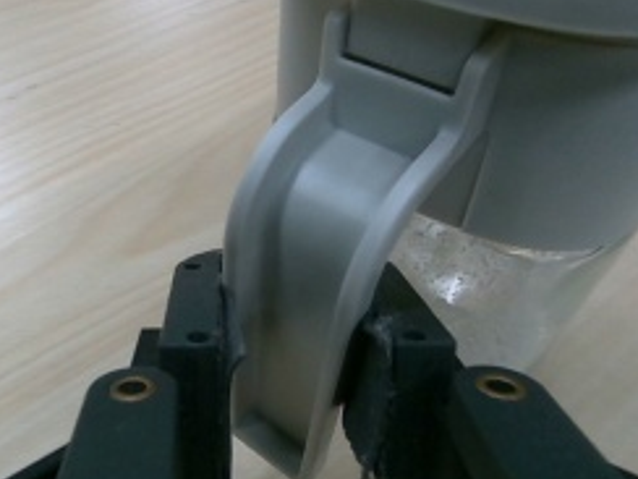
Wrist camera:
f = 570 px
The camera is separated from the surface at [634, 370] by 6.6 inches.
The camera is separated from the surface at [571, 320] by 7.0 inches.
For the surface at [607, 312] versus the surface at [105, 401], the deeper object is the surface at [607, 312].
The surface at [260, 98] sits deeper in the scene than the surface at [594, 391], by 3.3 inches.
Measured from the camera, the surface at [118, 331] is 6.3 inches away.
